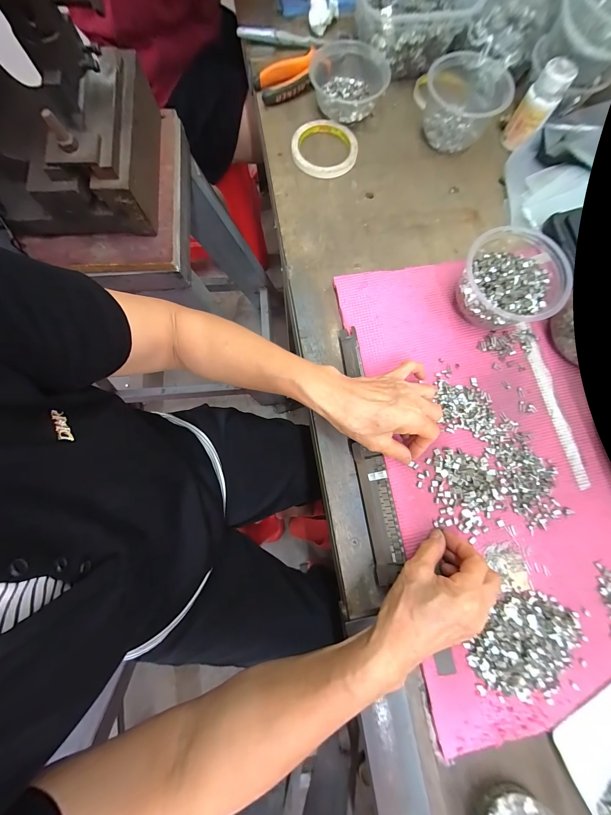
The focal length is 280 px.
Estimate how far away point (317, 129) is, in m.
0.415
